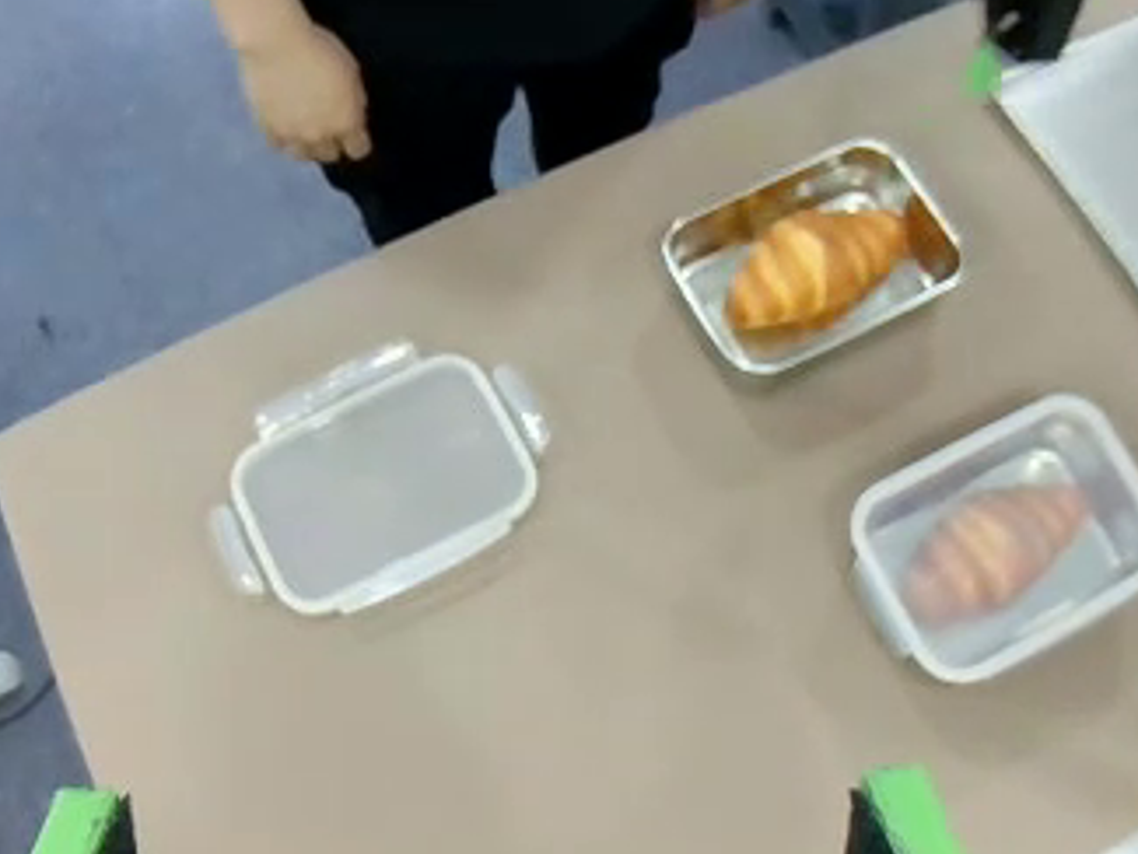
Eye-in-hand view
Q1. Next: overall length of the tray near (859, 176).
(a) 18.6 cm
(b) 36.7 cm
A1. a

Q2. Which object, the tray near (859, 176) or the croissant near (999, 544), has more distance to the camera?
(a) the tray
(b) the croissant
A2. a

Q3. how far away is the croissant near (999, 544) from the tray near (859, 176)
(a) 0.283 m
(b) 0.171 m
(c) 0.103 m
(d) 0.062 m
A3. a

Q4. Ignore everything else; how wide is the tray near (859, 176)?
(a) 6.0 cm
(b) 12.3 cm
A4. b

